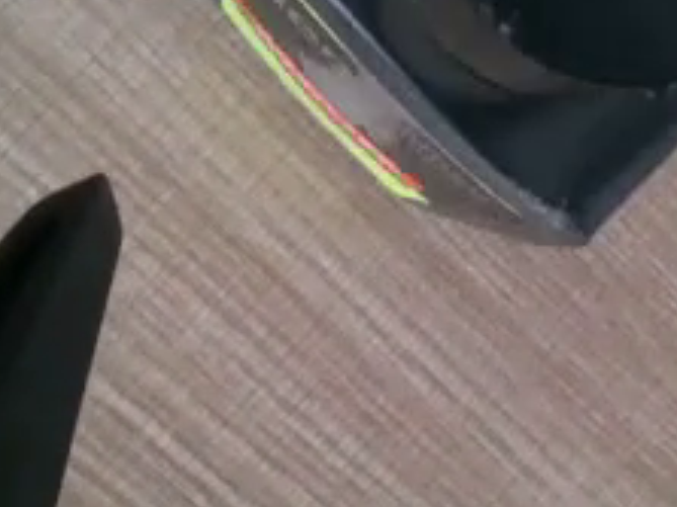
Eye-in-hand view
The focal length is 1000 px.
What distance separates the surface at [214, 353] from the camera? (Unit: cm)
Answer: The depth is 20.0 centimeters.
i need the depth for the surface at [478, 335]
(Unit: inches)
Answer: Approximately 8.1 inches.
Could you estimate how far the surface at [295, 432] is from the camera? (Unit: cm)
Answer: It's roughly 20.3 centimeters from the lens.
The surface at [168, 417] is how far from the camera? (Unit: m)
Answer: Roughly 0.199 meters.
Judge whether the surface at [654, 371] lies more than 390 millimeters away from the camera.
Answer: no
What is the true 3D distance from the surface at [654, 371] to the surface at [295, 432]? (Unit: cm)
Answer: roughly 7.9 centimeters
